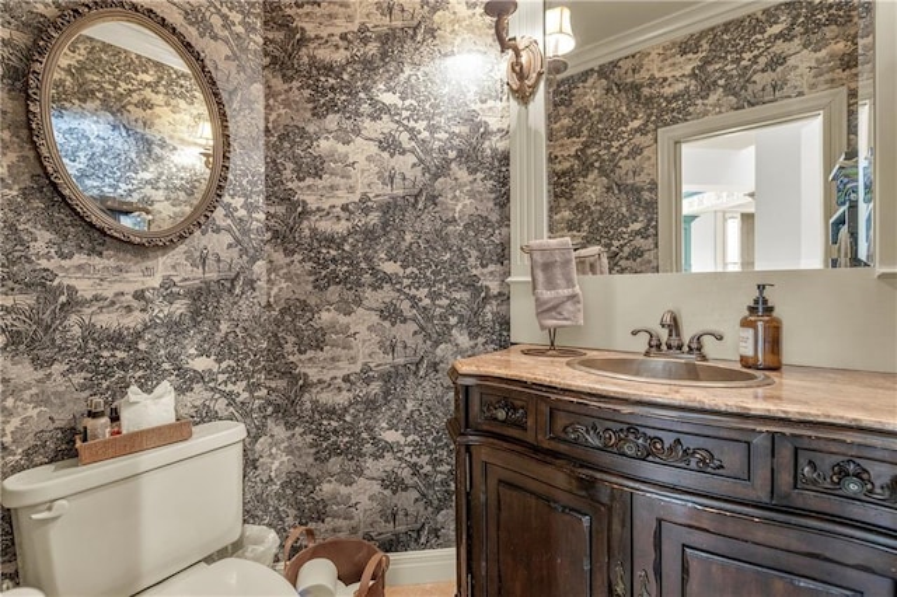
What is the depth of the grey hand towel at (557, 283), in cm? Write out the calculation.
Opposite edges: (547, 239), (562, 327)
Actual size ≈ 29.8 cm
Size in pixels = sqrt((562 - 547)^2 + (327 - 239)^2) = 89 px
Focal length ≈ 440 px
Distance = focal length * actual size / size in pixels = 440 * 29.8 / 89 = 147.3 cm
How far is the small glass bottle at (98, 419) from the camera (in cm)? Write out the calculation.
Opposite edges: (96, 396), (96, 440)
Actual size ≈ 11.6 cm
Size in pixels = 440 - 396 = 44 px
Distance = focal length * actual size / size in pixels = 440 * 11.6 / 44 = 116.0 cm
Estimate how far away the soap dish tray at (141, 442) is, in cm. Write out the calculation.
Opposite edges: (77, 454), (193, 430)
Actual size ≈ 31.7 cm
Size in pixels = sqrt((193 - 77)^2 + (454 - 430)^2) = 118 px
Distance = focal length * actual size / size in pixels = 440 * 31.7 / 118 = 118.2 cm
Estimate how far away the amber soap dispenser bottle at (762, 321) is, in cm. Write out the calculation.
Opposite edges: (760, 282), (760, 370)
Actual size ≈ 23.0 cm
Size in pixels = 370 - 282 = 88 px
Distance = focal length * actual size / size in pixels = 440 * 23.0 / 88 = 115.0 cm
